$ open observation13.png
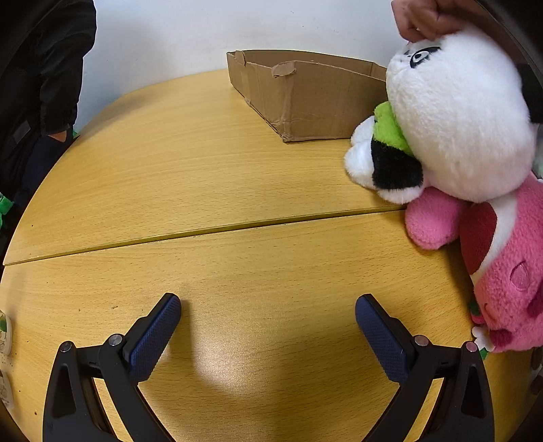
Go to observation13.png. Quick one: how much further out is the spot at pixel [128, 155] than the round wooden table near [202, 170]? 3.2 centimetres
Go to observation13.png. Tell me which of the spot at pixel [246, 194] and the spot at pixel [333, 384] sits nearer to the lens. The spot at pixel [333, 384]
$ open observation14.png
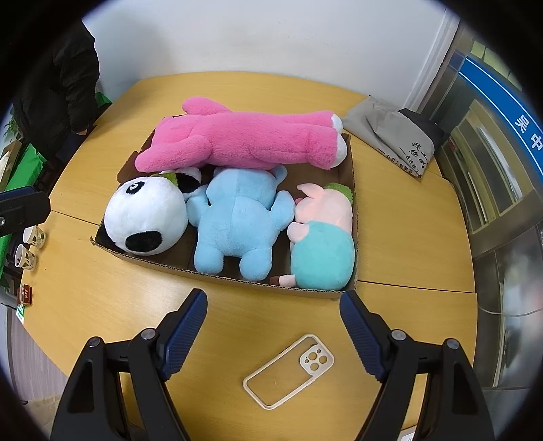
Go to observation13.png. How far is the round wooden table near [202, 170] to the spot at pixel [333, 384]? 19.0 centimetres
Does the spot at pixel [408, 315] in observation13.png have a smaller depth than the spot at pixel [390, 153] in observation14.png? Yes
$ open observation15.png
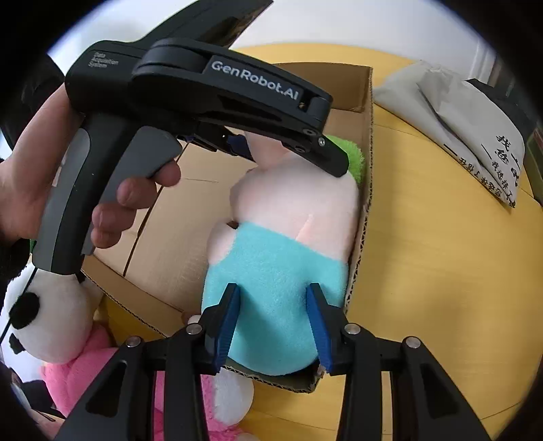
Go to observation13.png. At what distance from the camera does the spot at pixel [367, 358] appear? 8.9 centimetres
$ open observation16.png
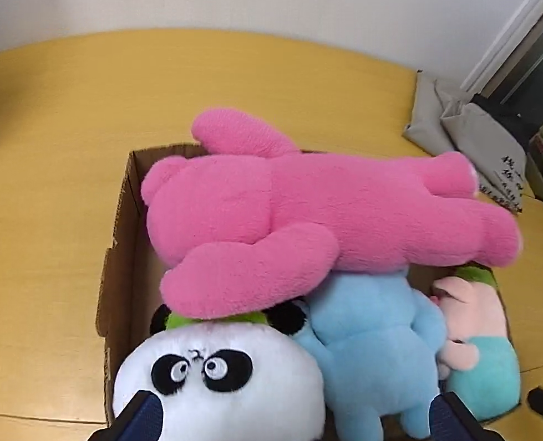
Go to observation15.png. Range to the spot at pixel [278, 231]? 12.1 centimetres
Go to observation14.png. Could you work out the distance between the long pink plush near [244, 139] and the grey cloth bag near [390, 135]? 48.4 centimetres
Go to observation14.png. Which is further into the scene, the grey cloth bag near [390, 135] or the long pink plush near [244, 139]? The grey cloth bag
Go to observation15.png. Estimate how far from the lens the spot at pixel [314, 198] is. 12.2 centimetres
